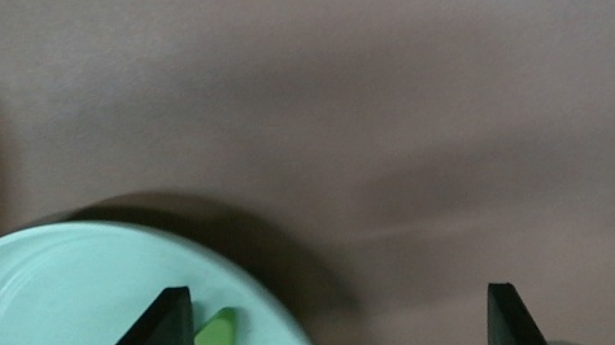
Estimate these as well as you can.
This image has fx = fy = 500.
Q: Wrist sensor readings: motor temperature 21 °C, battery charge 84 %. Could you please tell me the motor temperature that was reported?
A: The reported motor temperature is 21 °C.
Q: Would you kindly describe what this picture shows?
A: A robot gripper's two dark fingertips are seen above a plain brownish surface, with a pale, round dish-like object holding something green at the lower left.
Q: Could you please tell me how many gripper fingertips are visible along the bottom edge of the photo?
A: Two fingertips
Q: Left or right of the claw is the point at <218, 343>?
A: Left
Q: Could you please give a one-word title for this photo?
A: Tabletop
